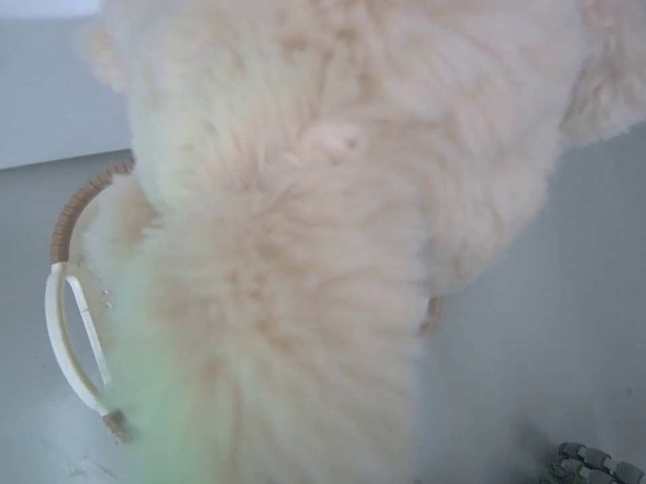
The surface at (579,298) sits 51.2 cm from the camera.
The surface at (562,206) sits 53.0 cm from the camera.
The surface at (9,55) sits 21.2 cm from the camera.
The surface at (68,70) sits 24.2 cm from the camera.
